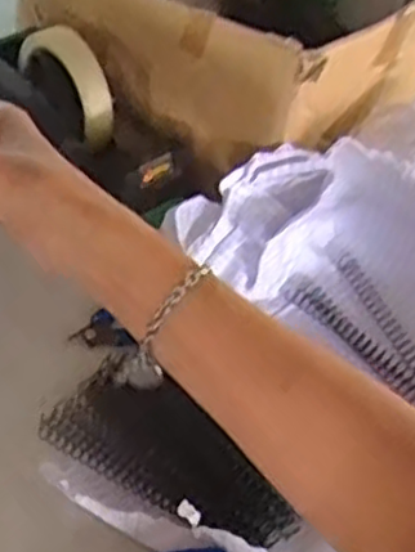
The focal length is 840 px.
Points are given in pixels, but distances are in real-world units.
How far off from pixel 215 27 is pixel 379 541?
340mm

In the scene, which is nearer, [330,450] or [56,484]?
[330,450]

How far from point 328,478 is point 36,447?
19.7 cm

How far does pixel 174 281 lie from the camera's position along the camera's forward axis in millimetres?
388

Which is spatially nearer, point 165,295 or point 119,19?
point 165,295

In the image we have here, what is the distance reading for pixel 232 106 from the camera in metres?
0.591

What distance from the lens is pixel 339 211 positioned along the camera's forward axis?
0.612m

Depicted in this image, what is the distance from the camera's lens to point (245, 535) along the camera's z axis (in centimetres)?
46.6

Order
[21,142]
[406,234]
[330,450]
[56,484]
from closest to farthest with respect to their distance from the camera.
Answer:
1. [330,450]
2. [21,142]
3. [56,484]
4. [406,234]

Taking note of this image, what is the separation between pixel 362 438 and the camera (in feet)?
1.222

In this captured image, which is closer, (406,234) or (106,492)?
(106,492)

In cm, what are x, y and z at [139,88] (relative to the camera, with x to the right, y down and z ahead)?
(-5.0, -13.5, 63.0)

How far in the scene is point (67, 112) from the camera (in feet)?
1.997

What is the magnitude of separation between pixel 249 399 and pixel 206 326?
3.9cm

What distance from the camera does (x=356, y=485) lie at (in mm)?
373

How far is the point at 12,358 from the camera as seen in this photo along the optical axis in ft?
1.777

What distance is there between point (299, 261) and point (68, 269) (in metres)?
0.254

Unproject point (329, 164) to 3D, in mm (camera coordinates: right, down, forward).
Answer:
(80, -73, 587)

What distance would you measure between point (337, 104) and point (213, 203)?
130 mm

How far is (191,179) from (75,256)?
0.861 feet

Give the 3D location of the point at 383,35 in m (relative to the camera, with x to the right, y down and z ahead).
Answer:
(0.113, -0.155, 0.590)

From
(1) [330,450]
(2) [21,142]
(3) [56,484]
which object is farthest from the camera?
(3) [56,484]

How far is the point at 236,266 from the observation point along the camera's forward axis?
1.942 feet
